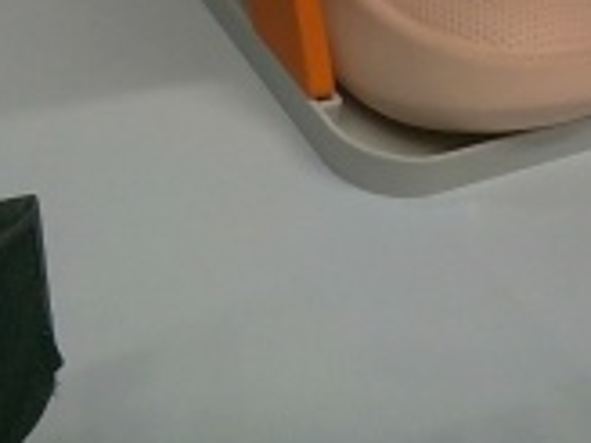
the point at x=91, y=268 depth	171 millimeters
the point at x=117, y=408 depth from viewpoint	148 millimeters
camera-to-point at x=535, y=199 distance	197 millimeters
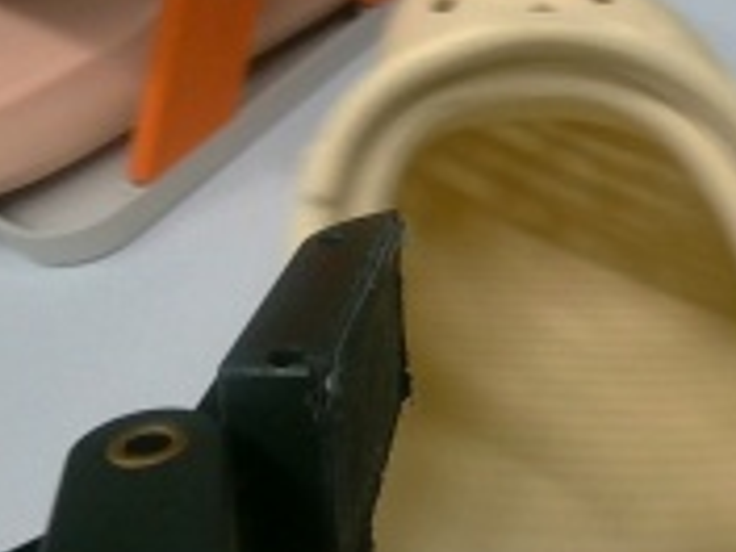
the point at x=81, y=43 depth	281 millimeters
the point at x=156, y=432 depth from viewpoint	73 millimeters
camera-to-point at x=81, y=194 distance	293 millimeters
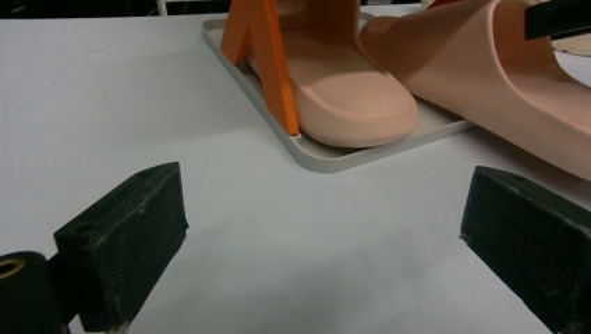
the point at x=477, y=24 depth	206 millimeters
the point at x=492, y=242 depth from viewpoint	80 millimeters
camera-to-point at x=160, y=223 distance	81 millimeters
